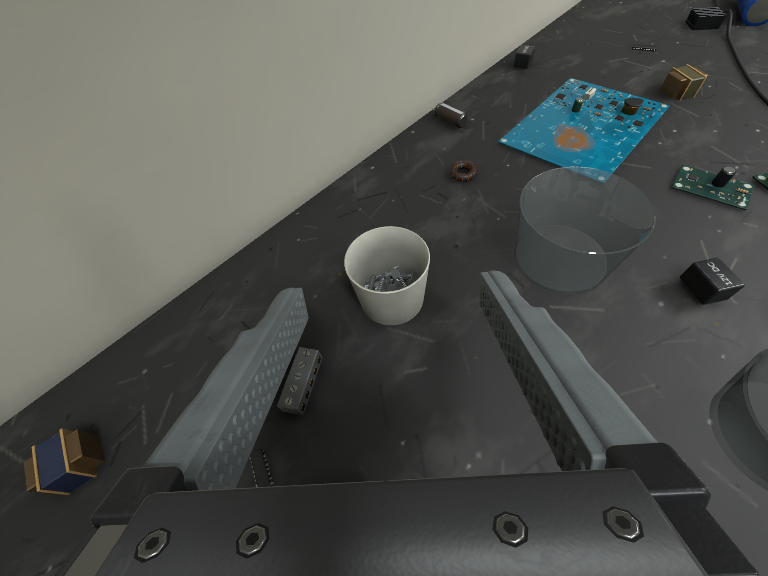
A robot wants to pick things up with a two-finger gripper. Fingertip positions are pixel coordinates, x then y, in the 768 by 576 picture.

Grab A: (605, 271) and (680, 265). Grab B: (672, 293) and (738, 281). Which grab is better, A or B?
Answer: B

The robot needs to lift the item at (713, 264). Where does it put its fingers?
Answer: [[657, 255], [762, 317]]

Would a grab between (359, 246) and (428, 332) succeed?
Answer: Yes

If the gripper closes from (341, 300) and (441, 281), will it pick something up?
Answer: Yes

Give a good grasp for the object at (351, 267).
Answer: [[335, 293], [445, 278]]

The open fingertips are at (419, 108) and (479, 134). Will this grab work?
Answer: No

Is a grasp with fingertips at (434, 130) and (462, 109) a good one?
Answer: Yes

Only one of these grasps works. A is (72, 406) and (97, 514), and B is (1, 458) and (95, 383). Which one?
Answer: A

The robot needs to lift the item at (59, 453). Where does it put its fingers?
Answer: [[24, 493], [117, 434]]

